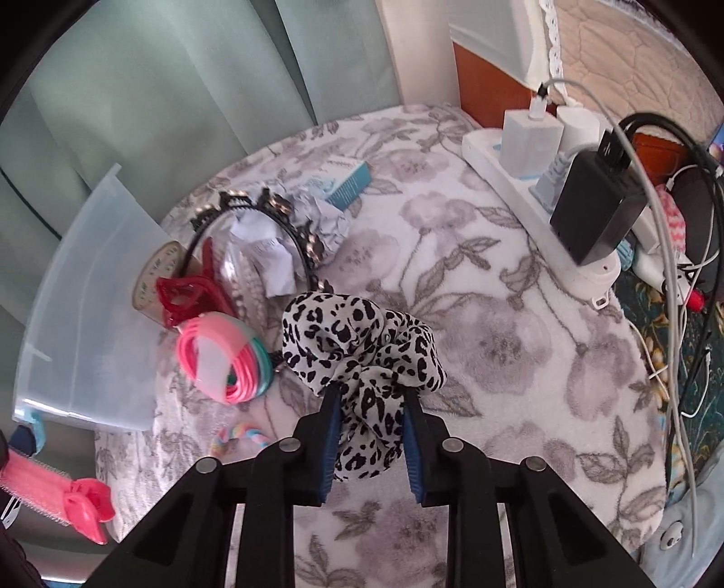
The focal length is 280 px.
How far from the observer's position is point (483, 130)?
206 mm

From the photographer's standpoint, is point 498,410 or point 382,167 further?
point 382,167

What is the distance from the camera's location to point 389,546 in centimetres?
12.3

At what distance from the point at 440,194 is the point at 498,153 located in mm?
68

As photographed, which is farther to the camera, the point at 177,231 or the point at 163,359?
the point at 177,231

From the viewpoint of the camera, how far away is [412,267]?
199 millimetres

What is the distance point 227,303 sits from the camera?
185 millimetres

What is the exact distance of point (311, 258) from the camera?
156mm

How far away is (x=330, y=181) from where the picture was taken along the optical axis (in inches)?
9.17

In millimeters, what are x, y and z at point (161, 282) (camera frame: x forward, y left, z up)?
(165, 154, 28)

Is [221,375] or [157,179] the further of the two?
[157,179]

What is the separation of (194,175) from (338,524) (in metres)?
0.492

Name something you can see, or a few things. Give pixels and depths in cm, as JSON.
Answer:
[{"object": "white power strip", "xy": [534, 204], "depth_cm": 16.4}, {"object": "floral fleece blanket", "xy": [521, 344], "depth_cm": 15.4}]

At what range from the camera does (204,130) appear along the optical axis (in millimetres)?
278

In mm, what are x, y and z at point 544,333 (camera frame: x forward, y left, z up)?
(152, -113, -9)

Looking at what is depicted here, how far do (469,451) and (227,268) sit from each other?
7.01 inches

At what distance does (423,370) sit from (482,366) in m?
0.051

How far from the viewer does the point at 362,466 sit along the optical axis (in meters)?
0.119
